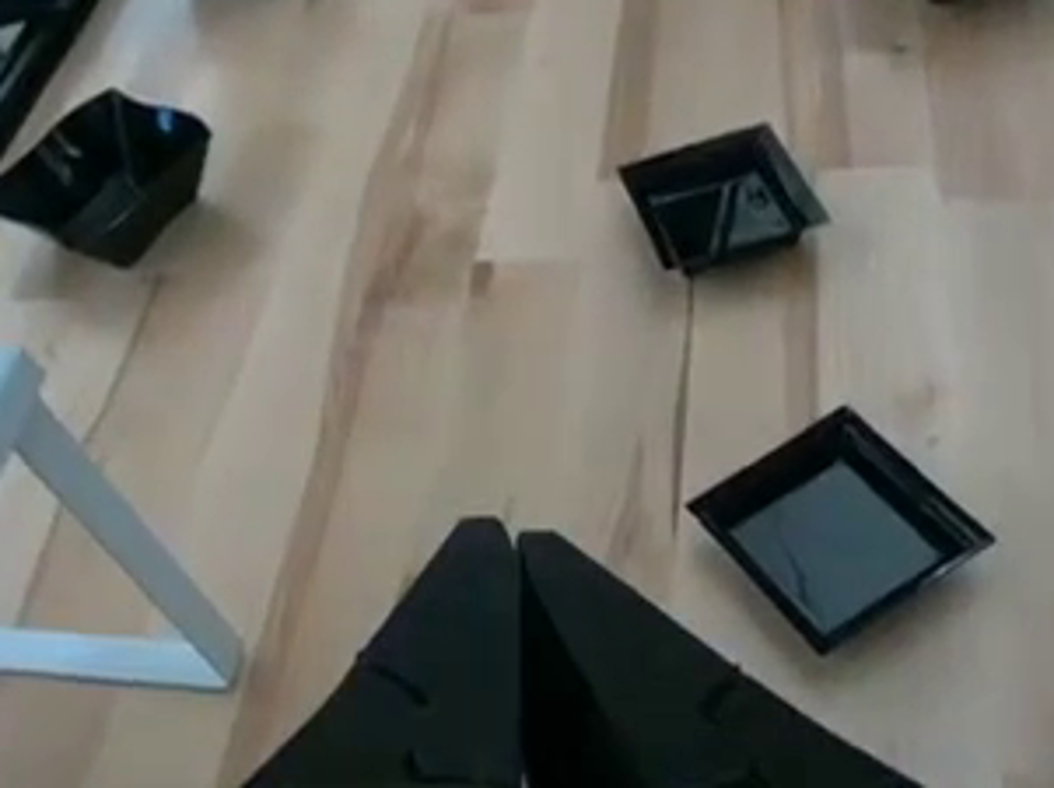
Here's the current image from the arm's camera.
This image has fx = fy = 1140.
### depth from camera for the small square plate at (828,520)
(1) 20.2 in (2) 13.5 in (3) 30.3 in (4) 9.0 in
(2) 13.5 in

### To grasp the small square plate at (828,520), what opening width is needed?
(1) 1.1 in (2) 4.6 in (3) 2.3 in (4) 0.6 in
(3) 2.3 in

